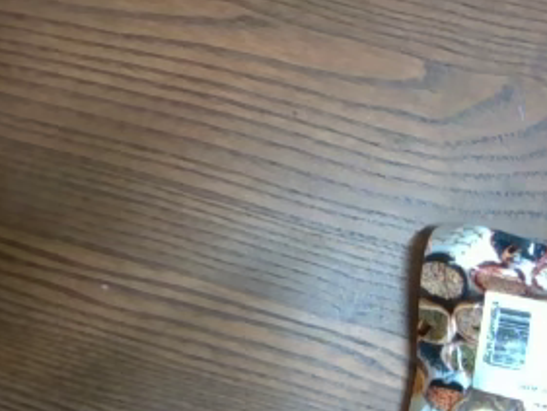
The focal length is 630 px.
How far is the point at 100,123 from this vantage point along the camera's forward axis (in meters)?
0.291

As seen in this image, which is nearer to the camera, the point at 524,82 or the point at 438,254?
the point at 438,254

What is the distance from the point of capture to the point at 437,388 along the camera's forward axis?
27.5 cm

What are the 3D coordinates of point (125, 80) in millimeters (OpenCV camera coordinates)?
(-70, -58, 294)

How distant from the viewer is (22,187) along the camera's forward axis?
286 mm

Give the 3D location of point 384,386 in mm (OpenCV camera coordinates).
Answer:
(49, 82, 291)

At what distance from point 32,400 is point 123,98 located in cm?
14.8

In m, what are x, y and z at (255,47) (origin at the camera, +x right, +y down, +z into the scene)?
(-0.009, -0.072, 0.300)

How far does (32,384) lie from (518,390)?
0.690 ft

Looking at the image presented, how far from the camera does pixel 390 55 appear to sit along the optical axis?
30.5cm

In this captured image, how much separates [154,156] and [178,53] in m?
0.049

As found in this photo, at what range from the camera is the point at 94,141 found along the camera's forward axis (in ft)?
0.952

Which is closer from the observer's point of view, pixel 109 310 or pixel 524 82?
pixel 109 310

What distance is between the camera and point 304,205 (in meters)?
0.295

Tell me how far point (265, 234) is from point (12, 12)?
6.26 inches

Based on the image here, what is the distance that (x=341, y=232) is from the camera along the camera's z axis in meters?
0.296

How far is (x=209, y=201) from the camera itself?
292mm

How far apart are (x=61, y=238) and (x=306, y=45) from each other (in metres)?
0.144

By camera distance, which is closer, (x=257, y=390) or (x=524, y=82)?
(x=257, y=390)

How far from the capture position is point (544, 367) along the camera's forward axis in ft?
0.855

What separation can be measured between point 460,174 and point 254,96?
100 millimetres
